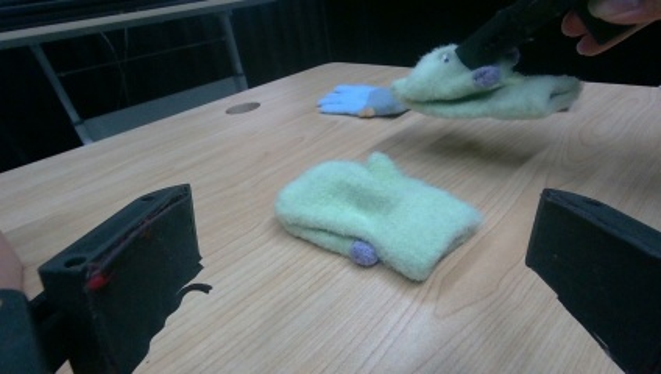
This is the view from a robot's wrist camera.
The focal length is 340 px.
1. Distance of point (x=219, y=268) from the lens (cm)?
19.9 centimetres
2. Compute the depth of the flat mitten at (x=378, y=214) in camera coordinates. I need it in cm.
19.1 centimetres
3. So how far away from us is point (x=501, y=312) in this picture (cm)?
14.9 centimetres
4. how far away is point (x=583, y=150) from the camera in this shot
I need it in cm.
25.6 centimetres
